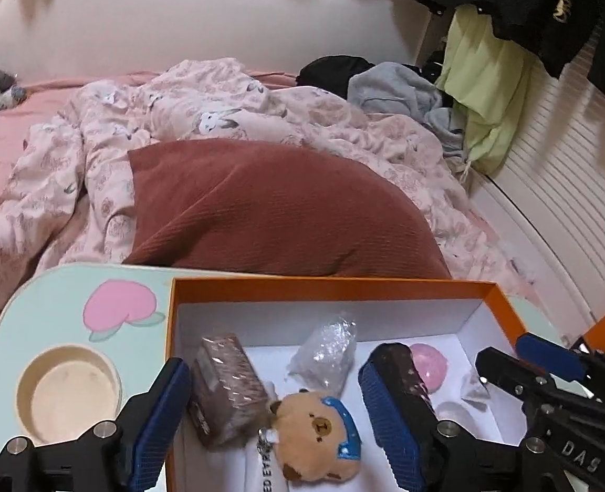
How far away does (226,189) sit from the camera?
26.0 centimetres

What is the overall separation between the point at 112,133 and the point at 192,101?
172 mm

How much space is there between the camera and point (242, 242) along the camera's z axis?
0.26m

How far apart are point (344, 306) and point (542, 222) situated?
2.594 feet

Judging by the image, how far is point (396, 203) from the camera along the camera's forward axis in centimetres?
31.2

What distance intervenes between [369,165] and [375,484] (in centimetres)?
55.5

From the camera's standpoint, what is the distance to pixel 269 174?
0.910 feet

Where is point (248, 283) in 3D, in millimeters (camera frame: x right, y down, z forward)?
(-29, 20, 171)

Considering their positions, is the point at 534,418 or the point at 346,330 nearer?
the point at 534,418

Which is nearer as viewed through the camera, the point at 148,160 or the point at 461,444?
the point at 461,444

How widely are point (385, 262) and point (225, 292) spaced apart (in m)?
0.17

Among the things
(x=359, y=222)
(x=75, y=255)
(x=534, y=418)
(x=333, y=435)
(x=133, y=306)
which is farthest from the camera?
(x=75, y=255)

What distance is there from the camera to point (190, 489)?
12.7 cm

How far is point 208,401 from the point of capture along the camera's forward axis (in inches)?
5.25

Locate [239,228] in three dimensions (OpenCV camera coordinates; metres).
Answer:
(-0.052, -0.014, 0.262)

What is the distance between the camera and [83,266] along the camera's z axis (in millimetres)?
226

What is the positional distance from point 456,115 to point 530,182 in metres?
0.34

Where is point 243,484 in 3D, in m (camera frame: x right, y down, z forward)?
(-0.029, 0.127, 0.137)

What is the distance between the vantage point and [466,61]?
759 millimetres

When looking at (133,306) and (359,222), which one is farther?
(359,222)

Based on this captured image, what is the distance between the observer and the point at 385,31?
1.06m

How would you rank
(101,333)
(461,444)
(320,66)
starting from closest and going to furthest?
1. (461,444)
2. (101,333)
3. (320,66)

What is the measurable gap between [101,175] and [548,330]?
0.66m
